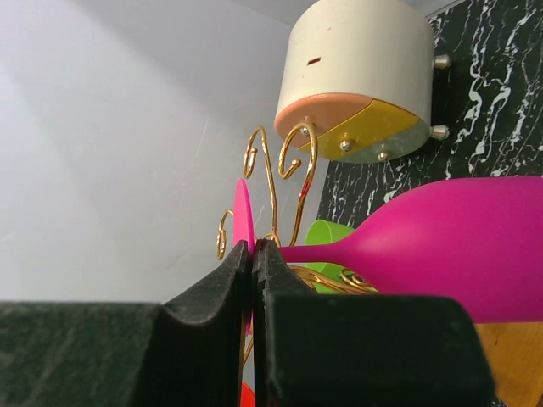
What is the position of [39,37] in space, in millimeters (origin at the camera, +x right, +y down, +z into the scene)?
(-457, -332, 648)

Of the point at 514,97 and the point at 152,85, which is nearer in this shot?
the point at 514,97

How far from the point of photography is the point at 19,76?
64.7 cm

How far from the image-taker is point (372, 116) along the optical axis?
0.455 metres

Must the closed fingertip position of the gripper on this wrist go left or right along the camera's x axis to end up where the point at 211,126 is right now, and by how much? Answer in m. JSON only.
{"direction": "left", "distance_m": 0.133}

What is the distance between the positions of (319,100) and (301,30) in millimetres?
139

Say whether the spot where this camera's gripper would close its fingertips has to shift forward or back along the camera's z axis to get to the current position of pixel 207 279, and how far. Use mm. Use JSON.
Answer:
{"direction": "back", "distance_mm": 55}

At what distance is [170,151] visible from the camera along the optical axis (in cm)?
75.7

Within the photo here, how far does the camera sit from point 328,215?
0.812m

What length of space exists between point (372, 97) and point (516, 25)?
23.4cm

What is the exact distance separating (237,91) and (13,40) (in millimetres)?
445

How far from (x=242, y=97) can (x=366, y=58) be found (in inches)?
16.19

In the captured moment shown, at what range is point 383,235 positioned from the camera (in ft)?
0.538

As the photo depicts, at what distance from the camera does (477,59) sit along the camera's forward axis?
498 millimetres

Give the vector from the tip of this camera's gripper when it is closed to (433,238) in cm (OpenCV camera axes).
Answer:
(8.1, -0.2, 0.2)

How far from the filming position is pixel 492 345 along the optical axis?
0.382 meters

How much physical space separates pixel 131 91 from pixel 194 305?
2.466 ft

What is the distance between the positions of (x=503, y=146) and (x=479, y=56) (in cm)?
15.9

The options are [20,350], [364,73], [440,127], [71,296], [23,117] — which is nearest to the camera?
[20,350]

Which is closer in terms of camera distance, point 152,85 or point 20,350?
point 20,350

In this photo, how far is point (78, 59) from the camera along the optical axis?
0.674m

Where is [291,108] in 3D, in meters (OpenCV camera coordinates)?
(0.028, -0.143, 0.483)

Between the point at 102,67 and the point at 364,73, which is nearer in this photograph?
the point at 364,73

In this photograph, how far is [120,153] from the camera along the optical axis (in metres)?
0.724

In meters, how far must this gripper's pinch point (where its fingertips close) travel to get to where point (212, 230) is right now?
0.682

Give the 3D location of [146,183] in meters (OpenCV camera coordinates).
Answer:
(-0.284, -0.052, 0.751)

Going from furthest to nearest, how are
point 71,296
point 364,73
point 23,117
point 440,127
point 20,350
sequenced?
point 71,296
point 23,117
point 440,127
point 364,73
point 20,350
